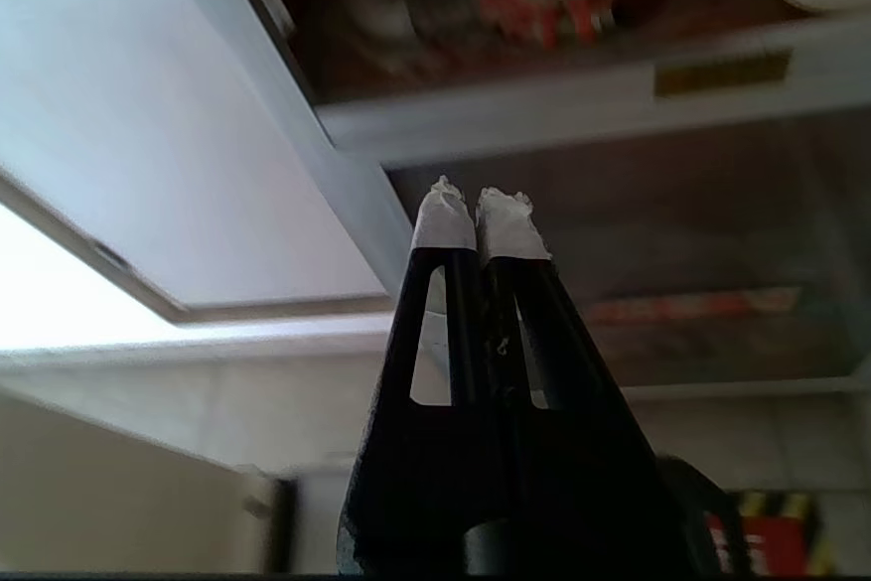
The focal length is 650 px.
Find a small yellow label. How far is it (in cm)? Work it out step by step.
Location: (758, 69)
Opposite edges: (655, 83), (788, 65)
Size in the image = √((788 - 655)² + (83 - 65)²) = 134 px
Physical size ≈ 9.4 cm
Depth = focal length × physical size / size in the image = 650 × 9.4 / 134 = 45.6 cm
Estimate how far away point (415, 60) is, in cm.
54.4
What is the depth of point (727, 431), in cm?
119.9
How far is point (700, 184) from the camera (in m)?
0.601
